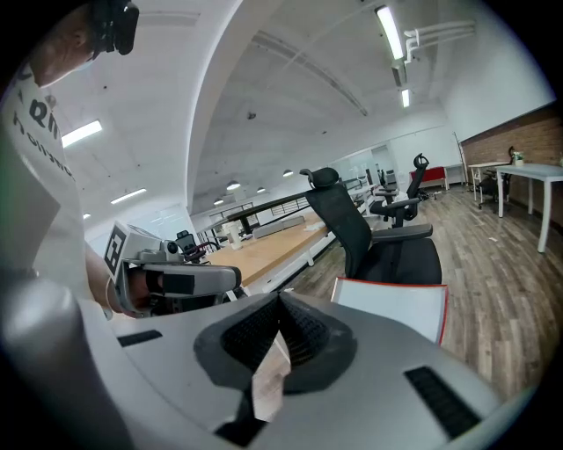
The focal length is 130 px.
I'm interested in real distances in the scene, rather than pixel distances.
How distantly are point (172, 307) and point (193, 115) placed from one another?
5.780 ft

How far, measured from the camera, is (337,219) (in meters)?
0.761

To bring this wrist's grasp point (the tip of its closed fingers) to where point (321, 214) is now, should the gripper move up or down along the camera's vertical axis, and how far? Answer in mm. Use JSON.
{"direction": "up", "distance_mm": 123}

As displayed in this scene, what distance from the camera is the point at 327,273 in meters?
1.503

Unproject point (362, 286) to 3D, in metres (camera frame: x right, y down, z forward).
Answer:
(0.279, 0.202, 0.379)

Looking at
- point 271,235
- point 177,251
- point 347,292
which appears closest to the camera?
point 177,251

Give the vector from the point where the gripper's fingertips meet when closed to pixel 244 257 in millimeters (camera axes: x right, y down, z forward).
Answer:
(-171, 111, 562)

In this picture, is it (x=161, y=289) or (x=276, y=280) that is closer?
(x=161, y=289)

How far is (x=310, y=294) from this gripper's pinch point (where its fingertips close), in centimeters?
137.0

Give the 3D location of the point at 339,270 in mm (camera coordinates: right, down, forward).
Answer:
(724, 531, 1485)

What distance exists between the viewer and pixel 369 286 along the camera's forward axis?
0.362m

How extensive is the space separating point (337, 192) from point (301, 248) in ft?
1.928

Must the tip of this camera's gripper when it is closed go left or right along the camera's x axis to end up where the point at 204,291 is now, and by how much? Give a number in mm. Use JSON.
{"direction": "left", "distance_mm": 66}

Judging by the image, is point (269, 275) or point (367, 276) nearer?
point (269, 275)

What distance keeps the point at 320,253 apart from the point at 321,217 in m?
1.459

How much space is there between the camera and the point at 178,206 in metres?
4.374

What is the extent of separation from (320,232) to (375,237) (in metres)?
0.298

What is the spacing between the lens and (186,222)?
14.602 ft

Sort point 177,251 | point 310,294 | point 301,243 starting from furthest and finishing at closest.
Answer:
point 310,294 > point 301,243 > point 177,251

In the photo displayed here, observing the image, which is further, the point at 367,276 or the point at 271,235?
the point at 271,235

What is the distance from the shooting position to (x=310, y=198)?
0.743 meters

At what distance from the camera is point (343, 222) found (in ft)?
2.538

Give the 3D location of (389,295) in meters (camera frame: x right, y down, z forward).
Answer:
(0.334, 0.211, 0.308)

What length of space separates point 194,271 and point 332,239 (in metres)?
2.406

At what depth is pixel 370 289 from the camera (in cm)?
35.6

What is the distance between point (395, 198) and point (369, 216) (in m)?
1.739

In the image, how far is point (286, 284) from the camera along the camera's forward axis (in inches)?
62.37
